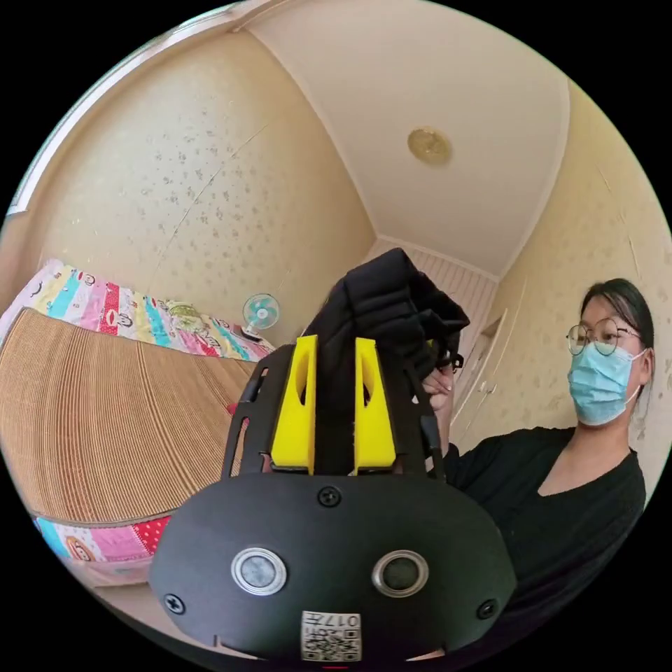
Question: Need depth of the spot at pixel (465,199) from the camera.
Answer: 191.9 centimetres

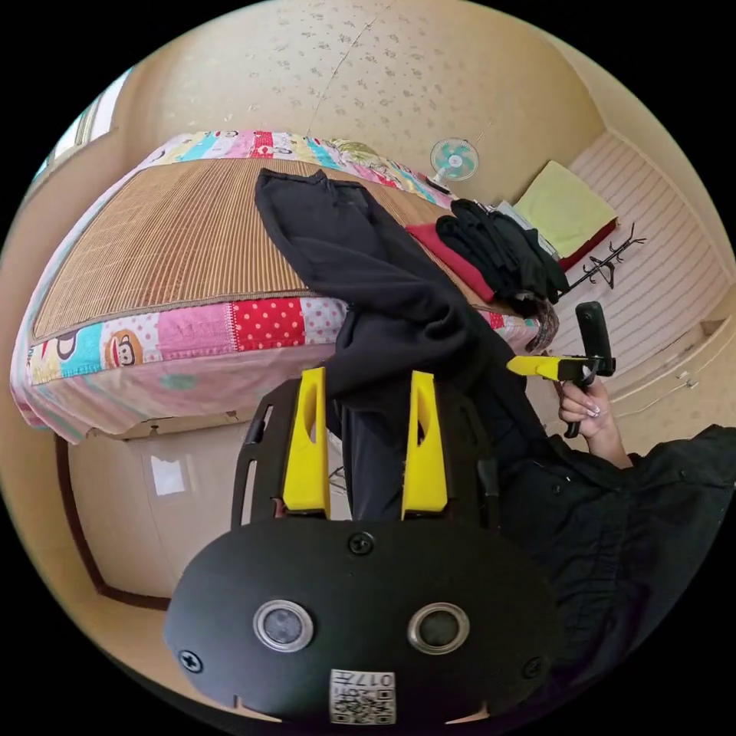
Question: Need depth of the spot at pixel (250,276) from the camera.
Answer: 35.7 centimetres

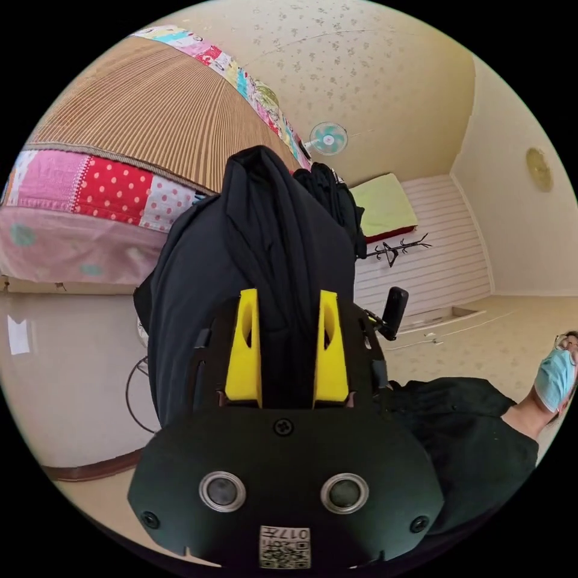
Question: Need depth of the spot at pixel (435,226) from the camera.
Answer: 231.7 centimetres

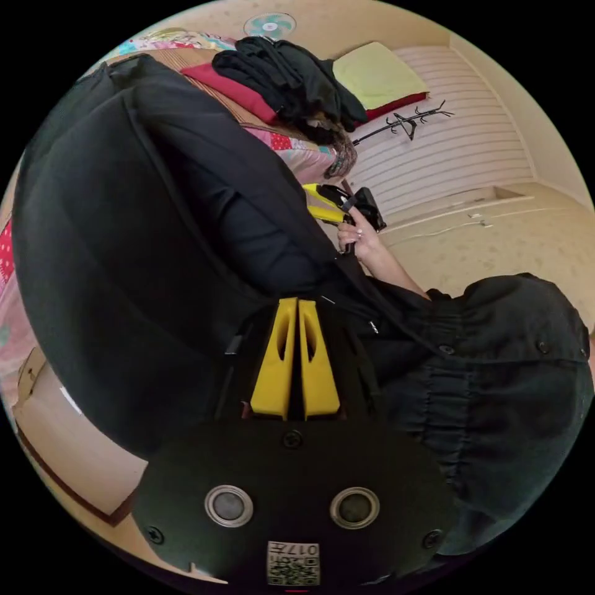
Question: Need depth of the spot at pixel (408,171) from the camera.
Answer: 176.1 centimetres

